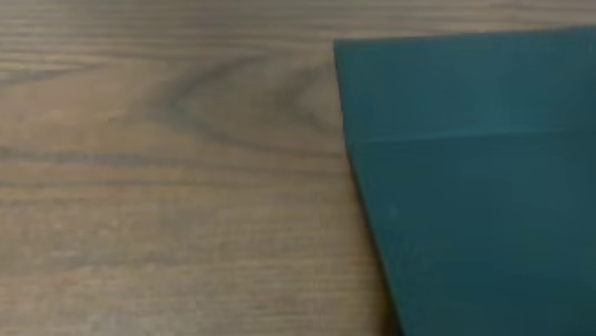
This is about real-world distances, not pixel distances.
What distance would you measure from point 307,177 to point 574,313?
7.01 inches

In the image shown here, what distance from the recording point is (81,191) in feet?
1.28

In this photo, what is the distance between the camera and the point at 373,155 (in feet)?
1.40

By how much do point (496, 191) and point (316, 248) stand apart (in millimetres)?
121

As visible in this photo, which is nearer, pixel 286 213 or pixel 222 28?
pixel 286 213

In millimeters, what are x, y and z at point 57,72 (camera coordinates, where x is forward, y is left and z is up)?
(411, 172, 69)

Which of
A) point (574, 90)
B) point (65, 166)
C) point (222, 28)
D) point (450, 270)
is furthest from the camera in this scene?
point (574, 90)

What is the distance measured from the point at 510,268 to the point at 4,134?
0.34 m

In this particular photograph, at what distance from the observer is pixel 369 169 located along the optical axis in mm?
417

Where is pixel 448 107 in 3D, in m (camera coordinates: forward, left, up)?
(0.450, -0.104, 0.042)

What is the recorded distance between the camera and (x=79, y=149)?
39.9 cm

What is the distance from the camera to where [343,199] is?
42.2 centimetres

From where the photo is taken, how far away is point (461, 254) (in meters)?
0.38

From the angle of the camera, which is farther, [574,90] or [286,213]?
[574,90]

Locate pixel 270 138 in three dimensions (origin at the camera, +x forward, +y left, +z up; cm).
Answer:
(42.4, 2.1, 2.0)

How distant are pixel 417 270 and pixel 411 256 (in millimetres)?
11

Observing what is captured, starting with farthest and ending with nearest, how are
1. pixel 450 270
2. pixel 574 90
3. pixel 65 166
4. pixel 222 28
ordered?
pixel 574 90 > pixel 222 28 > pixel 65 166 > pixel 450 270

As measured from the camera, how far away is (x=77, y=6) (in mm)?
427

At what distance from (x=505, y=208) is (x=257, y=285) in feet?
0.54

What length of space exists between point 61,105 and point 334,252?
216mm

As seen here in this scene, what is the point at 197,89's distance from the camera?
16.73 inches

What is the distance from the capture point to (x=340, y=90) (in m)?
0.44

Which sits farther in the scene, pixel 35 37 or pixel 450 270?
pixel 35 37
